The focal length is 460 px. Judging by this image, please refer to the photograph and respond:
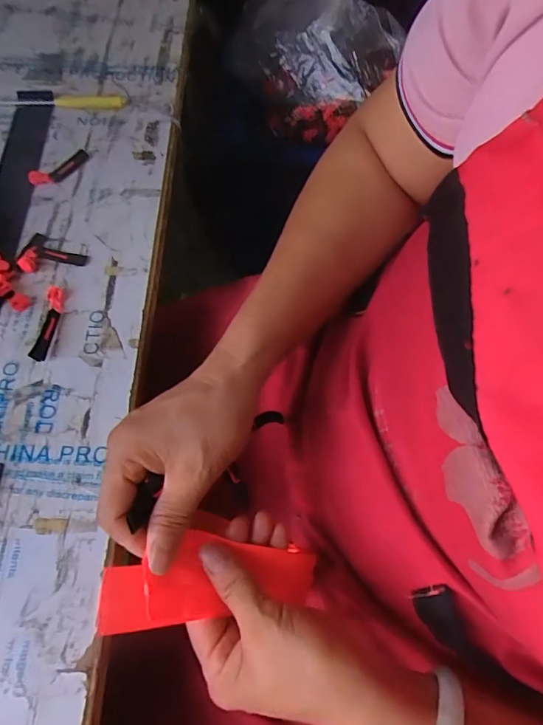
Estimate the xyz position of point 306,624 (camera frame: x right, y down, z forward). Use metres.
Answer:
(0.019, 0.142, 0.250)

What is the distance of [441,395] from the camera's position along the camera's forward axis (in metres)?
0.239

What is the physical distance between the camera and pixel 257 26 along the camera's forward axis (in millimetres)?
672

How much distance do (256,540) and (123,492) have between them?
0.091m

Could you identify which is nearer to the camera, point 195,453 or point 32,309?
point 195,453

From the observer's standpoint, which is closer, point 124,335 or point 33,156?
point 124,335

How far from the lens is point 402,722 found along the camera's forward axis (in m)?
0.229

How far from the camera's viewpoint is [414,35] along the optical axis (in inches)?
10.34

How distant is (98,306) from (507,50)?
13.35 inches

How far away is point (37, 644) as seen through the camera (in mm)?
296

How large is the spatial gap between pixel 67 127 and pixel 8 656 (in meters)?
0.485

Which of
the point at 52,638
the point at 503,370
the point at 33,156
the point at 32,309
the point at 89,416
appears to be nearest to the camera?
the point at 503,370

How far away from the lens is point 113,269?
420 mm

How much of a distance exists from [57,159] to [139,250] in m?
0.151

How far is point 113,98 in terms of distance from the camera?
499 mm

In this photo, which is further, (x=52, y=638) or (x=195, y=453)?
(x=52, y=638)

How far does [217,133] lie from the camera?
0.703 meters

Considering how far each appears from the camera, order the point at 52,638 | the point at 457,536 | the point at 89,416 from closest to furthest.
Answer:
1. the point at 457,536
2. the point at 52,638
3. the point at 89,416

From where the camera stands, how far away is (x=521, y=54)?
0.171 meters

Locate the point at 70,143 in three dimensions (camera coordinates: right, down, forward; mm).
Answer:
(-212, -230, 485)

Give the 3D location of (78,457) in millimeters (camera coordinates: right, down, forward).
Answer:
(-146, 72, 348)

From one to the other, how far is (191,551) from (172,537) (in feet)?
0.079

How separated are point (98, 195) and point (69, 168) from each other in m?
0.042
